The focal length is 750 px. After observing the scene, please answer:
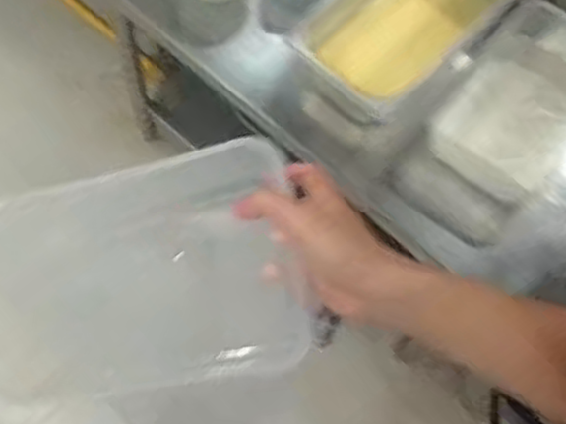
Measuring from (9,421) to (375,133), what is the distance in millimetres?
898

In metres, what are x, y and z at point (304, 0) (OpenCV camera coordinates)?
(0.029, -0.291, 1.033)

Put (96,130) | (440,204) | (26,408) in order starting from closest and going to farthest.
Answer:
(440,204) → (26,408) → (96,130)

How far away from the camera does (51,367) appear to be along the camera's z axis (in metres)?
1.41

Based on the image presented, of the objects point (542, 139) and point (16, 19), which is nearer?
point (542, 139)

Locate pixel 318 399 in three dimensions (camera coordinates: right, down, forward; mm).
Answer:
(66, 356, 1428)

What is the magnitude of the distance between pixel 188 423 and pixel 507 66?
33.81 inches

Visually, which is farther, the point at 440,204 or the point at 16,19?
the point at 16,19

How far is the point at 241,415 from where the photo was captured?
141.9 cm

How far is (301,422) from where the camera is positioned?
142.3cm

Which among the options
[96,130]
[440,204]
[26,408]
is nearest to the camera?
[440,204]

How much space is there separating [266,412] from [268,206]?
1009 millimetres

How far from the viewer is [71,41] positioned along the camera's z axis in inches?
65.04

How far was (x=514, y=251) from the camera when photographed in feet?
3.18

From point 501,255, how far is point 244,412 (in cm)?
65.6

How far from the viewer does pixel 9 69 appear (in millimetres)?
1686

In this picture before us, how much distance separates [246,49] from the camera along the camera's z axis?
1045 mm

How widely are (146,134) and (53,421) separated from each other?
0.61m

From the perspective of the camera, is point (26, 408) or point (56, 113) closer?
point (26, 408)

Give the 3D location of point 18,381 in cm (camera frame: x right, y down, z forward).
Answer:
(-50.6, 32.3, 139.8)

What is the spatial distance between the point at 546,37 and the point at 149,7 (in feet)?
1.81

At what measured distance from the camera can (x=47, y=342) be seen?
1.40 meters

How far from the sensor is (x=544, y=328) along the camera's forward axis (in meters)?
0.49
